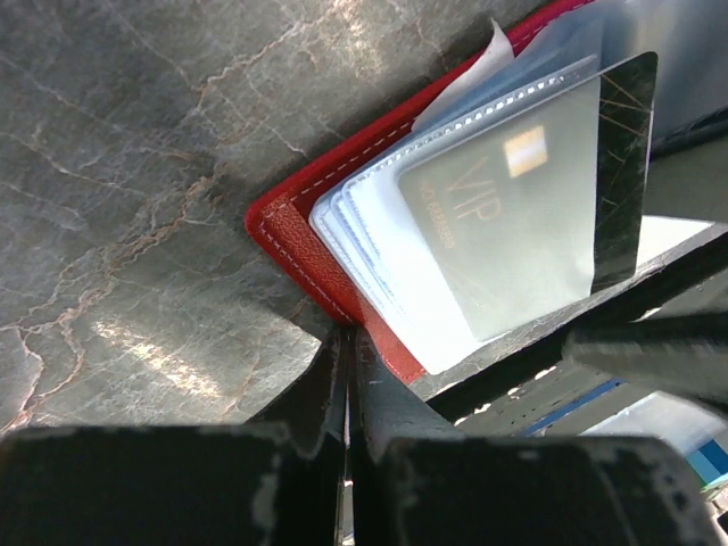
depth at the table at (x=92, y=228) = 9.5 centimeters
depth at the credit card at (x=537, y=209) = 11.7 centimeters
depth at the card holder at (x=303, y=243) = 11.4 centimeters
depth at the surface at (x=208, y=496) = 3.0 centimeters
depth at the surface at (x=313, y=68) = 9.0 centimeters
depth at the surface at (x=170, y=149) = 9.0 centimeters
